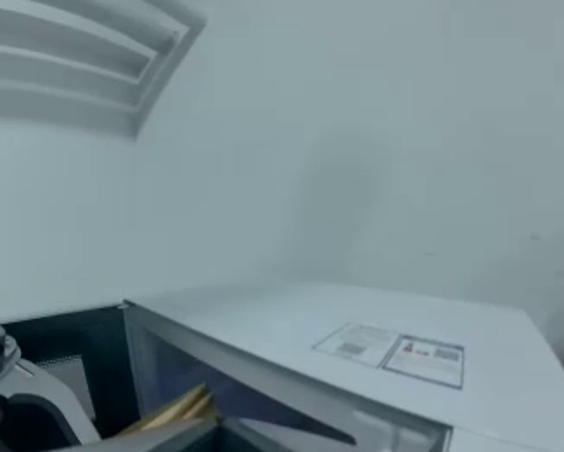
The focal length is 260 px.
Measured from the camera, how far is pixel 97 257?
40.44 inches

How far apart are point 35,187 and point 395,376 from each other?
4.234 feet

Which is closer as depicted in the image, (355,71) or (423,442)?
(423,442)

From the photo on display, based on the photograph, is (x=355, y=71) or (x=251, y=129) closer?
(x=355, y=71)

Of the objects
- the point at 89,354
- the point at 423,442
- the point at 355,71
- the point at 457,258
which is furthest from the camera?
the point at 355,71

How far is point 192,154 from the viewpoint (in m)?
1.053

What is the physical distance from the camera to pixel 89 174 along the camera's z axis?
102.4 centimetres

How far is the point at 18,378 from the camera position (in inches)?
3.72

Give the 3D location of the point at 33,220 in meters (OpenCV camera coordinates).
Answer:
(-0.996, -0.079, 0.788)

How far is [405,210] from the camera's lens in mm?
711

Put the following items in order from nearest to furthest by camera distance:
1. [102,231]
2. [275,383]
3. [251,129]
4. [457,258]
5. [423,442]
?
[423,442], [275,383], [457,258], [251,129], [102,231]

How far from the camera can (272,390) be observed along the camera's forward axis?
0.502ft

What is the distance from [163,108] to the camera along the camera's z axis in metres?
1.148

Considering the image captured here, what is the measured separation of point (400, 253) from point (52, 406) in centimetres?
77.5

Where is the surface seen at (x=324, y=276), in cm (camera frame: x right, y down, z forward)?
(13.2, 14.9, 79.8)

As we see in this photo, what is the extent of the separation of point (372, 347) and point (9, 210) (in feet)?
4.095

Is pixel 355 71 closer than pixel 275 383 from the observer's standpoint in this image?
No

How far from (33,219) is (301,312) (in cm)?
115.4

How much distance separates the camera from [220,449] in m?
0.078

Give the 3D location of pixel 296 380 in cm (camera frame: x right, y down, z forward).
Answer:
(1.2, 9.3, 14.3)

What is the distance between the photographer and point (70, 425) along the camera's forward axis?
9.6 cm

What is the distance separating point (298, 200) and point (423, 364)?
0.713 meters

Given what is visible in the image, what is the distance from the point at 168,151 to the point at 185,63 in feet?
1.367
